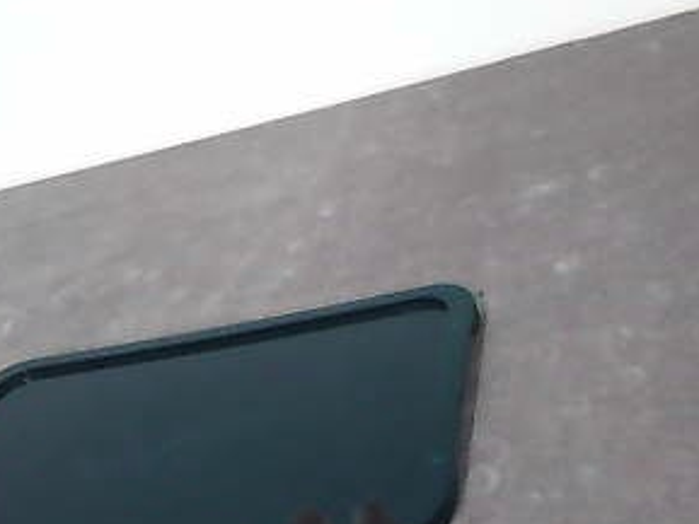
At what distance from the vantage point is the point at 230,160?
2.407ft

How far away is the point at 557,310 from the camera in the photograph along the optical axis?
46.2 cm

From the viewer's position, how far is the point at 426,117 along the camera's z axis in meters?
0.68

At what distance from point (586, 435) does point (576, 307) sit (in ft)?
0.26

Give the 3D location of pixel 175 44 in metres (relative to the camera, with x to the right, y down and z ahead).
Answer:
(-0.121, -0.151, 0.756)

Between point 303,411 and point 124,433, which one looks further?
point 124,433

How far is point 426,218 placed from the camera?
57.0 centimetres

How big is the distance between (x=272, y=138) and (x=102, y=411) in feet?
0.93

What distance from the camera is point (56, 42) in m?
0.77

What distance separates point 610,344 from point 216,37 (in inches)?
16.44

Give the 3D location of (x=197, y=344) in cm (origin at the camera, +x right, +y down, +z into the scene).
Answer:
(-7.4, 4.0, 52.9)

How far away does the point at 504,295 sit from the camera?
48.4cm

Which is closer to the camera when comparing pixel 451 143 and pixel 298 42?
pixel 451 143

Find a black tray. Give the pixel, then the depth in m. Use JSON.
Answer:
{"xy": [185, 443], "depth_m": 0.465}

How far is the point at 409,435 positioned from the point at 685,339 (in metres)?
0.11

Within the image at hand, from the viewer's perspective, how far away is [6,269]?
0.70 meters

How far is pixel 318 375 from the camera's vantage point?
0.47 metres

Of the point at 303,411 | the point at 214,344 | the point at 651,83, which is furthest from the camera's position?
the point at 651,83
